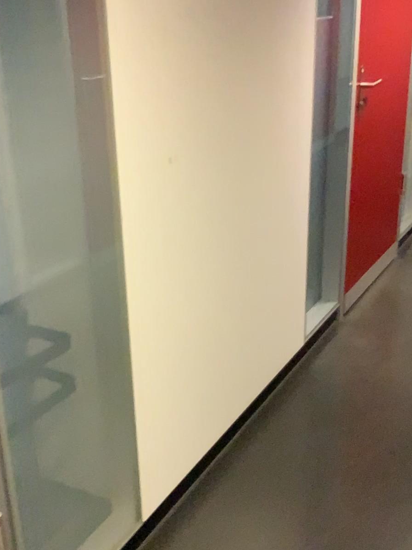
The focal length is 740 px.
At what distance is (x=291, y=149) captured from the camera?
8.53ft

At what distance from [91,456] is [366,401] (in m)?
1.33

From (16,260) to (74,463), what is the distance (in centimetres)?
57

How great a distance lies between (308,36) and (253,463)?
1471 mm

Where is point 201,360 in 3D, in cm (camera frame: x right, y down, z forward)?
(-1, 26, 222)

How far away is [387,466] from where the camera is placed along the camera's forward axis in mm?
2389

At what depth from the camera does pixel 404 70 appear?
12.8 feet

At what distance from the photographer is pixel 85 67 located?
64.3 inches

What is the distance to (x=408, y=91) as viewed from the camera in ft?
13.3

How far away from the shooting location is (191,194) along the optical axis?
200 cm

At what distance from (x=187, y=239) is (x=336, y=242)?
53.5 inches

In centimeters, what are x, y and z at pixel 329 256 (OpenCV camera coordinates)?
(53, -8, 318)

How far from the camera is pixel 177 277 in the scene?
2.01 meters

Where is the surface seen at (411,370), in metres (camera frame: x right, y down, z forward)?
(0.84, 0.39, 3.00)

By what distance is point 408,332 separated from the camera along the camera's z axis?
3342 millimetres

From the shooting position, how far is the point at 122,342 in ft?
6.06

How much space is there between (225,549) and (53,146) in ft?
4.00

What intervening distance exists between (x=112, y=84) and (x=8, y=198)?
39cm
